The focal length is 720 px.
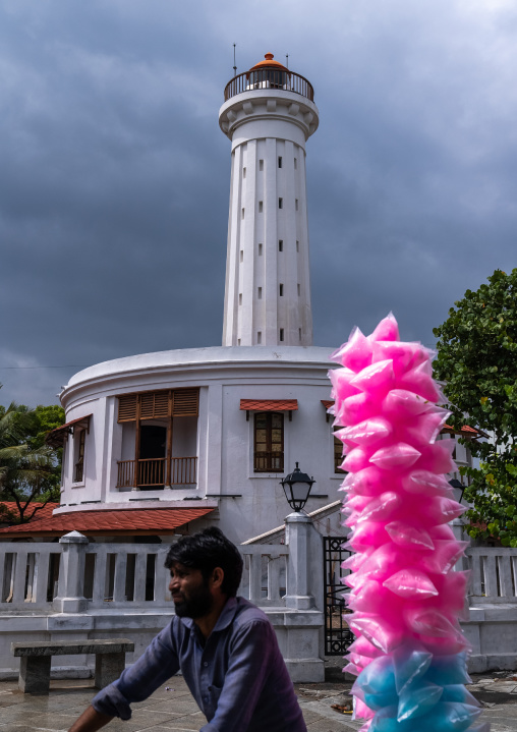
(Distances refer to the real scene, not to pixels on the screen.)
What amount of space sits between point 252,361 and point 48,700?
12.7 metres

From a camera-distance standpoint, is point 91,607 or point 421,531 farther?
point 91,607

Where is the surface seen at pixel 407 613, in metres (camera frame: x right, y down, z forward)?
(0.49, 0.81, 2.36)

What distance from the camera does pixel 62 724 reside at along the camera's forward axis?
21.2 ft

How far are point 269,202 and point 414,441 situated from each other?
84.2 feet

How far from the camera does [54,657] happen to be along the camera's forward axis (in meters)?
8.97

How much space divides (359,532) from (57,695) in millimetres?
6614

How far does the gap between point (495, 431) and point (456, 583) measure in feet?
33.9

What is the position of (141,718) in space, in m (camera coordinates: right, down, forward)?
(-1.11, 3.34, 6.85)

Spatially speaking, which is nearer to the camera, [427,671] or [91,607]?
[427,671]

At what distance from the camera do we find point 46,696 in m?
7.75

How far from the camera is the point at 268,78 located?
2888 centimetres

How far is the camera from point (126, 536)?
723 inches

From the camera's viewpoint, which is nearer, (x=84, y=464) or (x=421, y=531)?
(x=421, y=531)

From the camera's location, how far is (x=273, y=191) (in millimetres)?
27406

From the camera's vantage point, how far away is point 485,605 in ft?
34.3

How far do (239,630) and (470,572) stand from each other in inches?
34.1

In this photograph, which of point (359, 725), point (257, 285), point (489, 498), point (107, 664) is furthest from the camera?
point (257, 285)

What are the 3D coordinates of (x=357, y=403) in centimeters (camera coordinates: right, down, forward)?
(35, 13, 256)

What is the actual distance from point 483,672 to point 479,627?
0.58 m

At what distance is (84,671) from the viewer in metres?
9.01

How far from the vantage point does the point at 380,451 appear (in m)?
2.45

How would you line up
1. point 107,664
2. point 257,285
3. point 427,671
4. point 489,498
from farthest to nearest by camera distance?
point 257,285 → point 489,498 → point 107,664 → point 427,671
